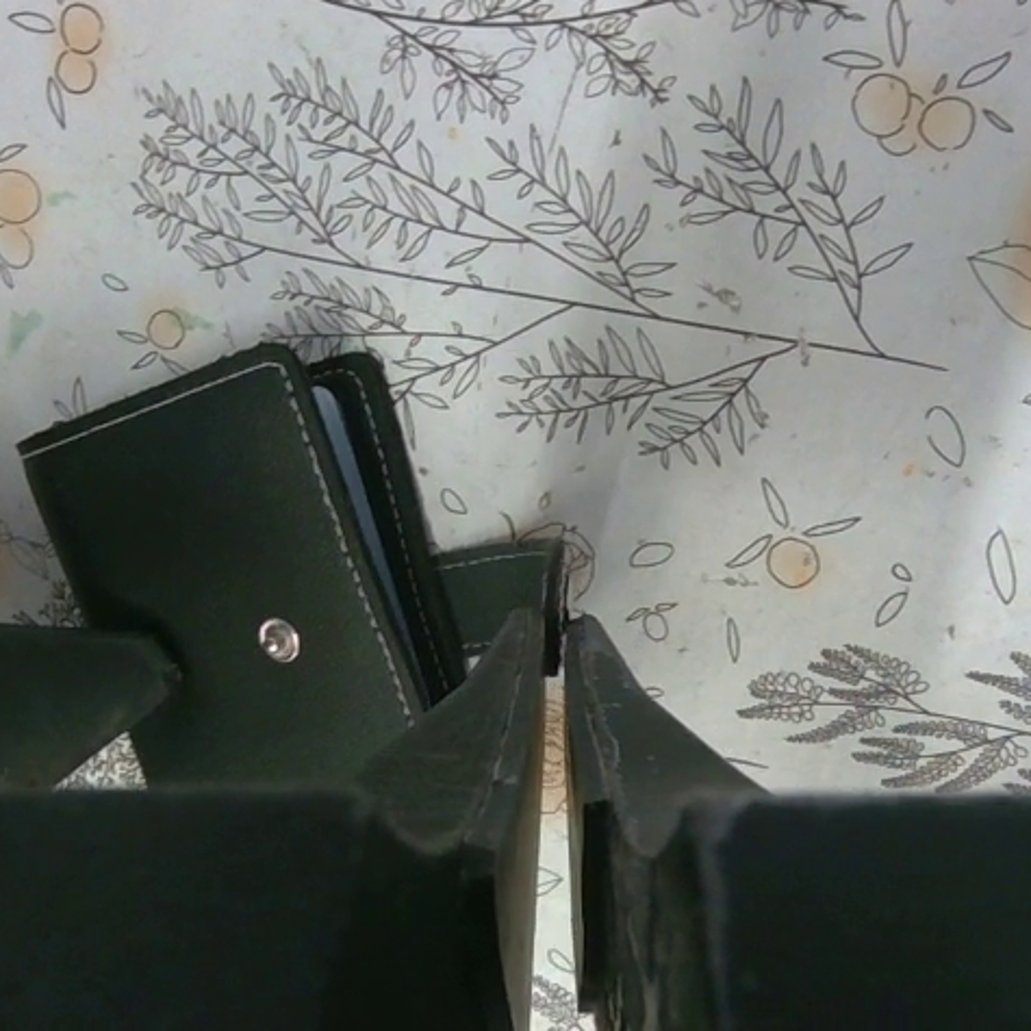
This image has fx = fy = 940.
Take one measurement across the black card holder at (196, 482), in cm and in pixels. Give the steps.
Physical span ≈ 6.4 cm
Edge pixels: (131, 628), (420, 514)
Span in the image = √((420 - 131)² + (628 - 514)²) = 311 px
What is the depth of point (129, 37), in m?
0.178
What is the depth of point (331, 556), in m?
0.171
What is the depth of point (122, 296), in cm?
19.1
